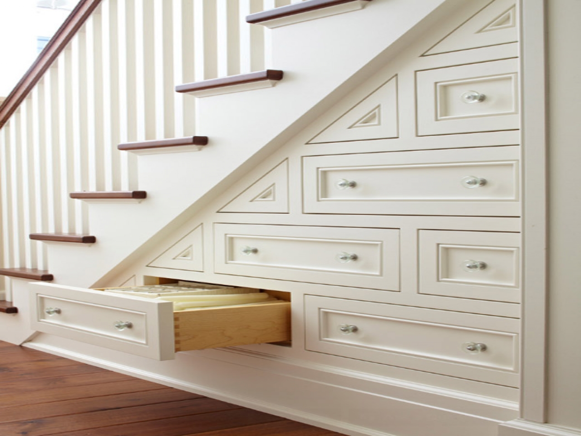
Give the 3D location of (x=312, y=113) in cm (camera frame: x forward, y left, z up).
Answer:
(151, -5, 24)

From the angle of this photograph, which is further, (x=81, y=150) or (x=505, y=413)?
(x=81, y=150)

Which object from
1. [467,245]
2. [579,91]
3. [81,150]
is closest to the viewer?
[579,91]

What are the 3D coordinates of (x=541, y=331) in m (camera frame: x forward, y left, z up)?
(1.16, -0.45, -0.20)

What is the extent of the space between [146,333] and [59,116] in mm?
1241

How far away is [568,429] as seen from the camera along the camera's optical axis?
114 cm

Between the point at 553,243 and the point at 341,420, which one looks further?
the point at 341,420

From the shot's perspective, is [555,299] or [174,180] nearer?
[555,299]

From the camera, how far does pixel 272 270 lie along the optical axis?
5.40 ft

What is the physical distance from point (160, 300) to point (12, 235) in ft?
4.53

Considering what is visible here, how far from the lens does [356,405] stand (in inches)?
58.0

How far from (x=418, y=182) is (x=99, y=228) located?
3.53ft

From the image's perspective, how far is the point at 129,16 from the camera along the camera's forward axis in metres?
2.07

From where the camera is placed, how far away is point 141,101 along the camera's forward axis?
79.4 inches

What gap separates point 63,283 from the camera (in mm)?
2148

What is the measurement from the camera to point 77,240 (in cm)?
203

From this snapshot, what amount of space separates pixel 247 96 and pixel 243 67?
168 mm

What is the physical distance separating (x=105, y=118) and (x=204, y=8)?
55 centimetres

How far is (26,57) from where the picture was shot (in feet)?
10.4

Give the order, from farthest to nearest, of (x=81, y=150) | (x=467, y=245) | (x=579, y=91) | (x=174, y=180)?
(x=81, y=150) > (x=174, y=180) > (x=467, y=245) > (x=579, y=91)

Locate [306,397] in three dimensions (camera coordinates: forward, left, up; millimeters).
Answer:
(1568, -38, -432)

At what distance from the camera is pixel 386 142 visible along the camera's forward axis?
142 cm

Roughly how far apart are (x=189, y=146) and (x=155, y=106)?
0.39 meters
